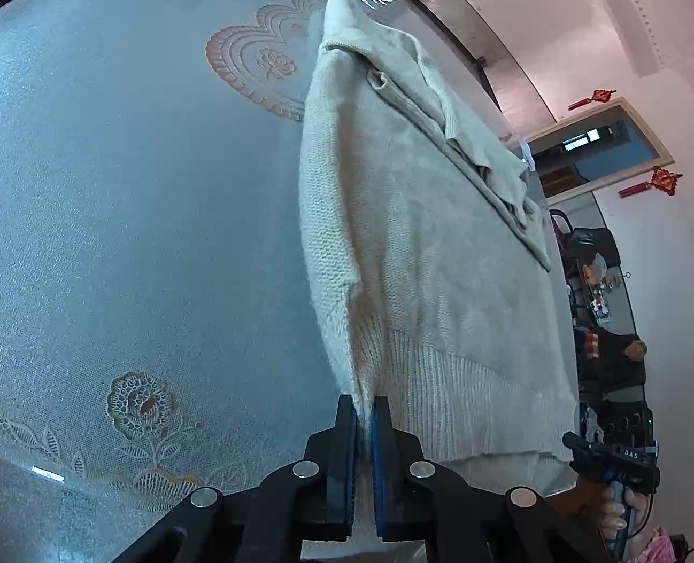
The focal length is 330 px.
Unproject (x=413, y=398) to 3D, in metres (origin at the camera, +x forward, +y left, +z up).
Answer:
(0.173, -0.037, -0.065)

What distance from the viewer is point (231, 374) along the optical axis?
11.7cm

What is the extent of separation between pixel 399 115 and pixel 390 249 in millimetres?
156

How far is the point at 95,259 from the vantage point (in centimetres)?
9.5

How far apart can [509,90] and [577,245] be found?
12.348 feet

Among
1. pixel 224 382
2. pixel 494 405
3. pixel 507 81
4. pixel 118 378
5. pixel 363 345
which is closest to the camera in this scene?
pixel 118 378

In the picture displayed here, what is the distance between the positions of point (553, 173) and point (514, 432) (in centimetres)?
547.6

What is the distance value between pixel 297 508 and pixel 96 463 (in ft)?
0.23

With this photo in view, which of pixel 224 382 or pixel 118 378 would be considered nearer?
pixel 118 378

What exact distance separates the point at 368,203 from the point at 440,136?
0.15 metres

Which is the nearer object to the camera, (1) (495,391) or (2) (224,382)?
(2) (224,382)

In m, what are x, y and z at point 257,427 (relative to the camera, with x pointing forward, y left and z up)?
(0.115, 0.035, -0.056)

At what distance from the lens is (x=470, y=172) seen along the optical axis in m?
0.32

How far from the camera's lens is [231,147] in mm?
151

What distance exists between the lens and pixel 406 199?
0.23m

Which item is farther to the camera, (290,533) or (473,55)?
(473,55)

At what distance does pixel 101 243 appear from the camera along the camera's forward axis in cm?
9.8

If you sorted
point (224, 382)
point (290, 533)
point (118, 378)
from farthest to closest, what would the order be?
point (224, 382) > point (118, 378) > point (290, 533)

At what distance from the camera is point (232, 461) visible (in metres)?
0.10

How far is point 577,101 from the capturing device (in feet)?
11.82

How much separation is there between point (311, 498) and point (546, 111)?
580.4 centimetres

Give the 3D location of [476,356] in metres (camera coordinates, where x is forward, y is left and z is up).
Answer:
(0.232, -0.098, -0.056)

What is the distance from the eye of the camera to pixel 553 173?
4327 mm
